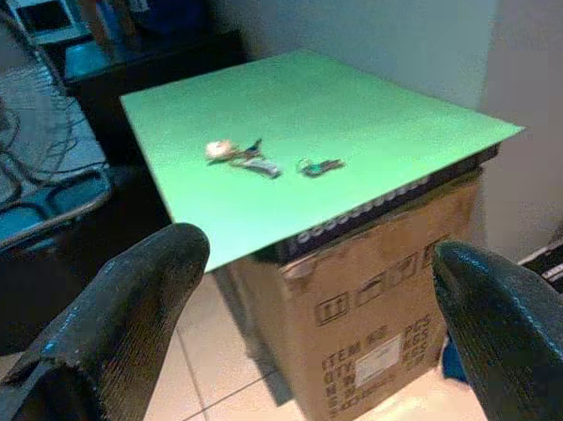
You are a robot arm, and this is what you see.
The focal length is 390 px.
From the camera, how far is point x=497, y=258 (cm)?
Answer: 8.3 cm
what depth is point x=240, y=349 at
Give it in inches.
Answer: 36.4 in
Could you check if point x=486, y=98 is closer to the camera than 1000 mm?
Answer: yes
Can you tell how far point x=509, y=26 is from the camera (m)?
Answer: 0.496 m
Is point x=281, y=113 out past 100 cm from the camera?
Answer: no
